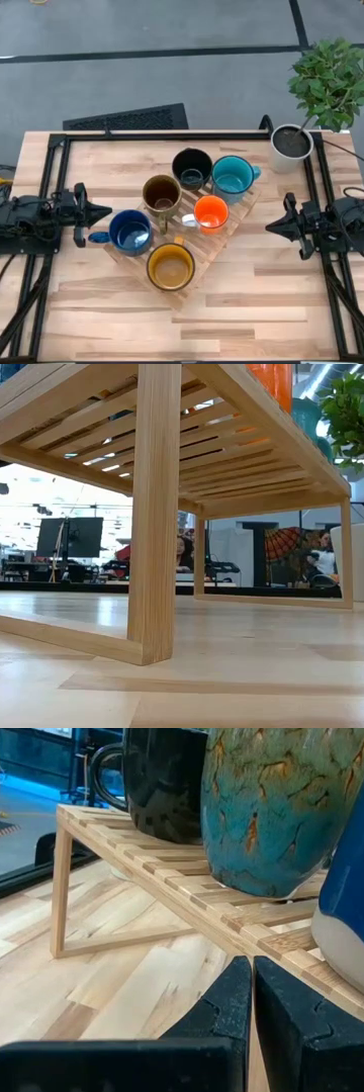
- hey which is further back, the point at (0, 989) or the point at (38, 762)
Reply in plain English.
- The point at (38, 762) is the farther one.
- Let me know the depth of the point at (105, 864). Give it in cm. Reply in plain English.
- Maybe 75.9 cm.
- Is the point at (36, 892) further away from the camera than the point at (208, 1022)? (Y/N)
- Y
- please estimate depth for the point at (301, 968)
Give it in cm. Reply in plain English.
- Estimated at 15.6 cm.
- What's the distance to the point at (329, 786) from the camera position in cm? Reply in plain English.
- Roughly 17.9 cm.
